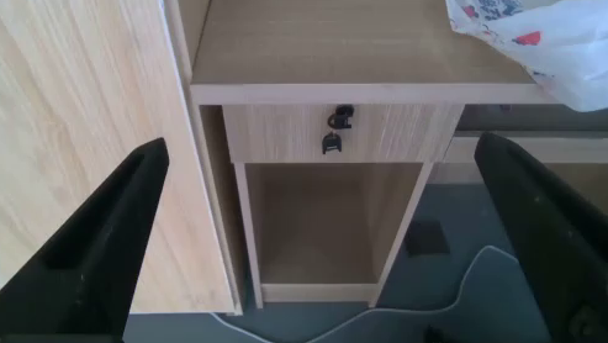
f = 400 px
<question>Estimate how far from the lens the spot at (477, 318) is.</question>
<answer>About 102.8 centimetres</answer>
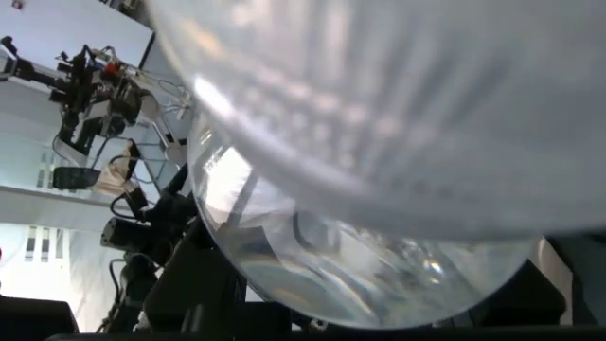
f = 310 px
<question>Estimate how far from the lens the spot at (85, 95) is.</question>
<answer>About 144.7 centimetres</answer>
